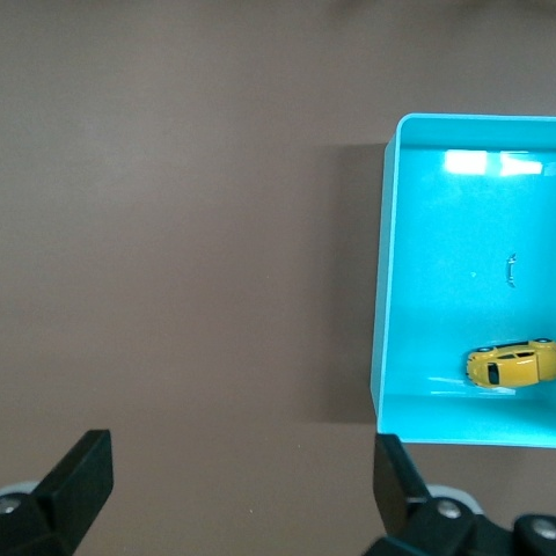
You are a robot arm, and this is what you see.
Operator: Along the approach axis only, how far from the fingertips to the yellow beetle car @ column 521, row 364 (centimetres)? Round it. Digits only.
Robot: 32
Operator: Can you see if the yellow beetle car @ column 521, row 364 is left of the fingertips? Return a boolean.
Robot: false
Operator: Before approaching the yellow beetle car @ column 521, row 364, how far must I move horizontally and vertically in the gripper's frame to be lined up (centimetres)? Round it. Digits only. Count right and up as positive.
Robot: (29, -7)
